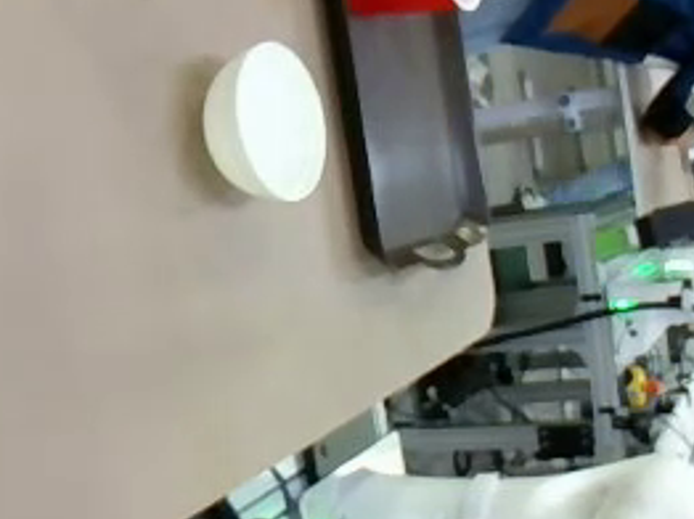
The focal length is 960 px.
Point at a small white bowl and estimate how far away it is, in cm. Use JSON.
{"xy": [266, 133], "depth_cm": 65.0}
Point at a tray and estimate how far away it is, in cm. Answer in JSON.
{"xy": [419, 191], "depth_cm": 97.4}
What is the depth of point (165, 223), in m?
0.630
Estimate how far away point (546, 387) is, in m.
2.750
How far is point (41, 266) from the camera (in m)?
0.530
